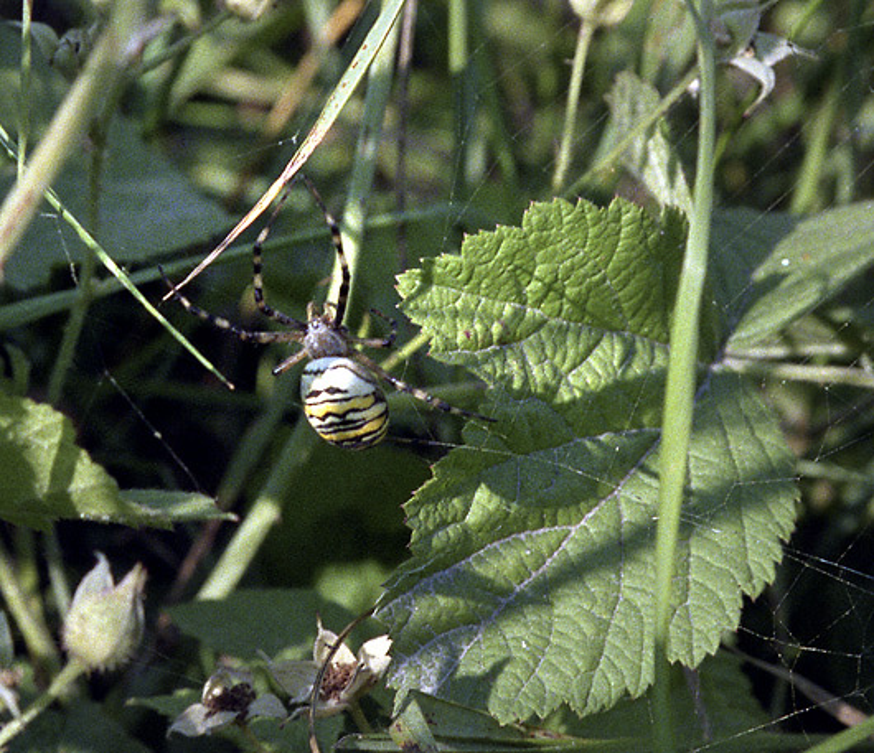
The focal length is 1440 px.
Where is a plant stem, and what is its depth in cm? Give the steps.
Position in the image: (573, 104)
Edge pixels: (558, 191), (586, 20)
Size in pixels = sqrt((586 - 558)^2 + (191 - 20)^2) = 173 px
Physical size ≈ 2.1 cm
Depth = focal length * physical size / size in pixels = 1440 * 2.1 / 173 = 17.5 cm
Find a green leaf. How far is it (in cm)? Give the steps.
Position in the image: (574, 472)
Edge pixels: (554, 709), (599, 210)
Size in pixels = sqrt((599 - 554)^2 + (709 - 210)^2) = 501 px
Physical size ≈ 5.3 cm
Depth = focal length * physical size / size in pixels = 1440 * 5.3 / 501 = 15.2 cm
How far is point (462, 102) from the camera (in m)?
0.200
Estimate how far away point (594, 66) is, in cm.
23.7
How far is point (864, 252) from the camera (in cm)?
17.4
